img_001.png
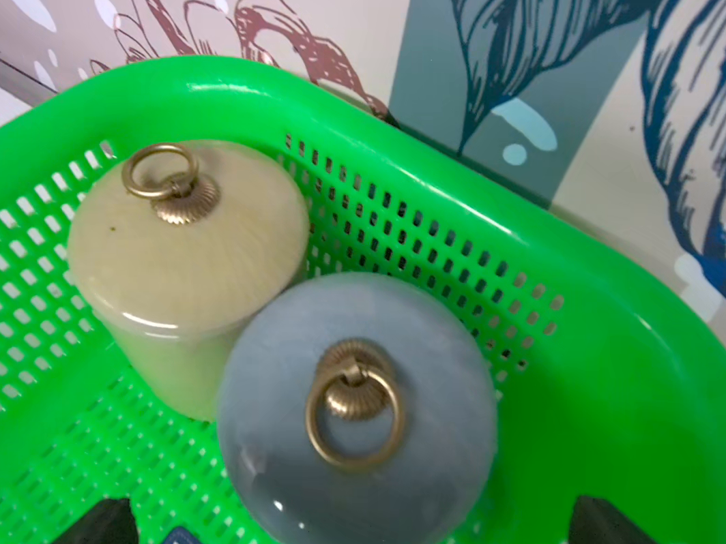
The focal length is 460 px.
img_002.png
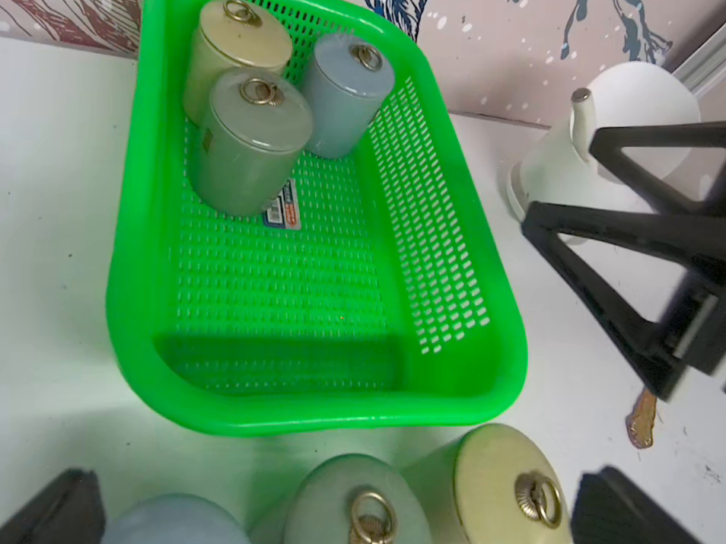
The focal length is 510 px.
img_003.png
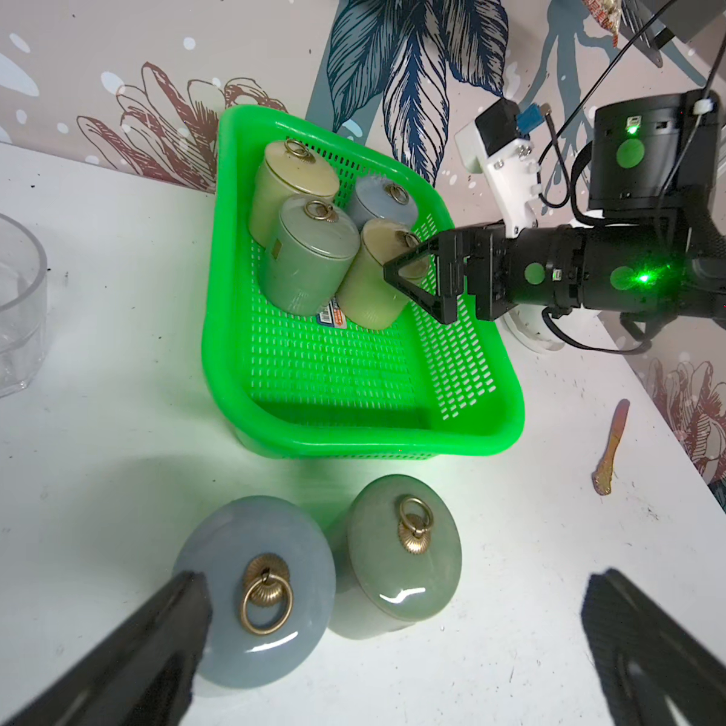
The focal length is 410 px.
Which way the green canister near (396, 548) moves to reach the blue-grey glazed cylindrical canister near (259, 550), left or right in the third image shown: left.
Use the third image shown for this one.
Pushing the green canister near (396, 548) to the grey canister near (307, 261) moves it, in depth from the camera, farther
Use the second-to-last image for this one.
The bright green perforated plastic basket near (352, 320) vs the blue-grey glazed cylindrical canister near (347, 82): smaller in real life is the blue-grey glazed cylindrical canister.
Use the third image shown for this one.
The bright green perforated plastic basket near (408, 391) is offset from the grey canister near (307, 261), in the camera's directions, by 92mm to the right, 116mm down and 71mm forward.
